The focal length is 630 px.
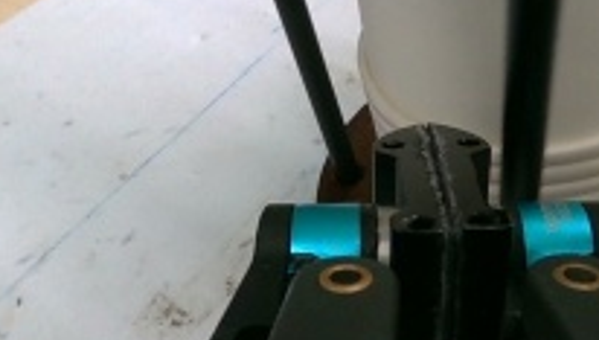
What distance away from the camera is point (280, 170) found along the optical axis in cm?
20.2

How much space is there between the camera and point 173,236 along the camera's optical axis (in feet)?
0.637

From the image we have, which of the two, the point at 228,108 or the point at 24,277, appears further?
the point at 228,108

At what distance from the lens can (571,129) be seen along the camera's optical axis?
10.3 cm

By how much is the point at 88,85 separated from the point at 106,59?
0.051 ft

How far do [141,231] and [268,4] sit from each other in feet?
0.376

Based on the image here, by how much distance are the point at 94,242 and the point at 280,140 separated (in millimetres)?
65

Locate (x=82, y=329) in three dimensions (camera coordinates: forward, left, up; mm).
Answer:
(180, 59, -44)

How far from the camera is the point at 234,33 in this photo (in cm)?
25.8

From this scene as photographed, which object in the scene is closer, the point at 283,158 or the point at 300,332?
the point at 300,332

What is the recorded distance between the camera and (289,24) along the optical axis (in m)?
0.142

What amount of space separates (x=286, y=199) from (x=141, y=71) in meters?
0.096

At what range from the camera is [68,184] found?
8.72 inches

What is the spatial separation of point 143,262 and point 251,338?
12.0 centimetres

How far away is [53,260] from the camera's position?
0.200 m

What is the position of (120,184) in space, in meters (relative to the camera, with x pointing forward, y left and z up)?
(0.215, 0.058, -0.005)

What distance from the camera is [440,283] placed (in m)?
0.083

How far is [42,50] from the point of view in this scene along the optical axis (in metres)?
0.282

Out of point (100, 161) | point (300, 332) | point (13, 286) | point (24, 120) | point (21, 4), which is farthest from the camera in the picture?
point (21, 4)

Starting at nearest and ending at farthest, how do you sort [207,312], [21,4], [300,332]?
[300,332] → [207,312] → [21,4]

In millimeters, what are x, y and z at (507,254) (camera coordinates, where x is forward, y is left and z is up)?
(79, -27, -11)

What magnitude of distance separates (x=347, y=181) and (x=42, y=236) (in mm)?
101
